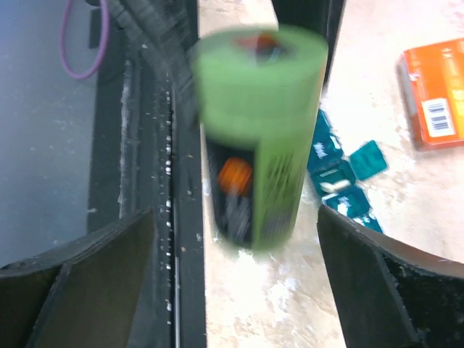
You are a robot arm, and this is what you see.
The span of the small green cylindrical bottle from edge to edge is 1.9 in.
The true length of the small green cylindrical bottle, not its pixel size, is 4.4 in.
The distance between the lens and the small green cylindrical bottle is 4.3 in.
